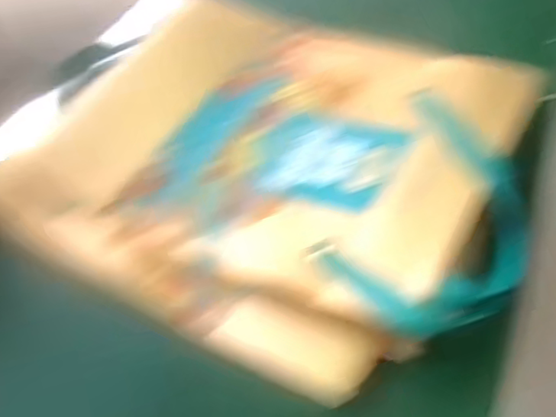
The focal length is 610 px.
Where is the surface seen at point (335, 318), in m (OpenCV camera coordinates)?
(0.046, 0.087, 0.492)

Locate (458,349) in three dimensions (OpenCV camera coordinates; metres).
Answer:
(0.174, 0.135, 0.585)

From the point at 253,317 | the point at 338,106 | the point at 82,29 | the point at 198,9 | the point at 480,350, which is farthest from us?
the point at 82,29

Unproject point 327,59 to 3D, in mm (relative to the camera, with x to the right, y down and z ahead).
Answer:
(57, -171, 695)

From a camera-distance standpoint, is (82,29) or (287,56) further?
(82,29)

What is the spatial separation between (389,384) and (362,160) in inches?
8.45

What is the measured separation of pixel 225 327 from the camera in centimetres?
51.3

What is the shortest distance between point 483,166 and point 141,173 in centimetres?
35.8

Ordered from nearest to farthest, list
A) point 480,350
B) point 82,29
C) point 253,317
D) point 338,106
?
point 253,317 → point 480,350 → point 338,106 → point 82,29

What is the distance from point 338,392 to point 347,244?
0.129m

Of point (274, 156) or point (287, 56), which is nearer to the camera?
point (274, 156)

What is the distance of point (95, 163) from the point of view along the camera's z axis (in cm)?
66.5

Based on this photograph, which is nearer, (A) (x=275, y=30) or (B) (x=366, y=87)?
(B) (x=366, y=87)

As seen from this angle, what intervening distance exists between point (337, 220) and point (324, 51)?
0.252 m

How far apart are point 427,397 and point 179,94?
420 millimetres

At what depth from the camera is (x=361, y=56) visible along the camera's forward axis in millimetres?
676

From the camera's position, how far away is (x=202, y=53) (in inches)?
28.20

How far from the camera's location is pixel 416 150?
560mm

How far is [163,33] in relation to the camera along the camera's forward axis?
2.293 feet

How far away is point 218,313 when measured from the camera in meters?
0.525

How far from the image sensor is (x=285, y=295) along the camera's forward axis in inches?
20.41

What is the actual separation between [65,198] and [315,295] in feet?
0.964

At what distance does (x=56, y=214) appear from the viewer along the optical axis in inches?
25.31
